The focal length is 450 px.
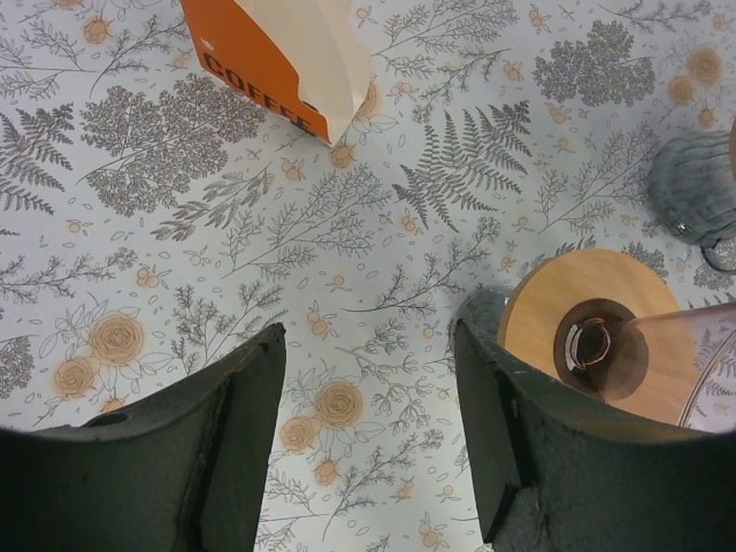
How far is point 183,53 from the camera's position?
14.64 inches

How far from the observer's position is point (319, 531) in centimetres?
36.4

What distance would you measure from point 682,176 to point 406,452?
34.1cm

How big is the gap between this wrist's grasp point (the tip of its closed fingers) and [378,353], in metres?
0.237

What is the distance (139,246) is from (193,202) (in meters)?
0.054

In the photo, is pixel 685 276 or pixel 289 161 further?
pixel 685 276

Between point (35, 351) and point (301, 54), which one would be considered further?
point (35, 351)

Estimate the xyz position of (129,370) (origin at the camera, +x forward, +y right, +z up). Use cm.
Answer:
(34.8, -19.1, -7.3)

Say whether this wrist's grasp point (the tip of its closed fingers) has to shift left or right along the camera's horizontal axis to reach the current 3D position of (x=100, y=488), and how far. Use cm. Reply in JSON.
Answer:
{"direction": "left", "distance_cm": 3.0}

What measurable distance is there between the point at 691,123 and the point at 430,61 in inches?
10.87

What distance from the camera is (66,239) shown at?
347mm

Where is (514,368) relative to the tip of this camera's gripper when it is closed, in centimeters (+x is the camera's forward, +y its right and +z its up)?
(-4.5, 3.4, -0.2)

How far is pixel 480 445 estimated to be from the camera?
4.55 inches

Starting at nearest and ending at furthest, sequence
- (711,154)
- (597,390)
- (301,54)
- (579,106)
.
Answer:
(597,390) < (301,54) < (711,154) < (579,106)

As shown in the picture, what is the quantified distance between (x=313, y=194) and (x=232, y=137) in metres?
0.082

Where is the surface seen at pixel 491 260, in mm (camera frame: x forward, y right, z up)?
(405, 105, 15)

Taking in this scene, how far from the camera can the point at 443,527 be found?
1.248 feet

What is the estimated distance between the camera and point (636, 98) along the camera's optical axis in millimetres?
442

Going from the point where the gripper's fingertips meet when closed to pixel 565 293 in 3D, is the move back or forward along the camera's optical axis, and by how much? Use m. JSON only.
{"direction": "forward", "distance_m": 0.110}

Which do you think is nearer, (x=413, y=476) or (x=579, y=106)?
(x=413, y=476)

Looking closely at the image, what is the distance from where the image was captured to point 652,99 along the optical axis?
44.5 centimetres

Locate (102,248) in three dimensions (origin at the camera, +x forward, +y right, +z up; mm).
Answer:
(352, -214, 22)

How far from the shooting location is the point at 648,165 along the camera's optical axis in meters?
0.439

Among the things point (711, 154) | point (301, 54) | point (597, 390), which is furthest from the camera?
point (711, 154)

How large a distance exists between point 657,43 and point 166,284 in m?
0.521

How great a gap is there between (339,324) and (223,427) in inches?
11.42

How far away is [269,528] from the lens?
0.357 meters
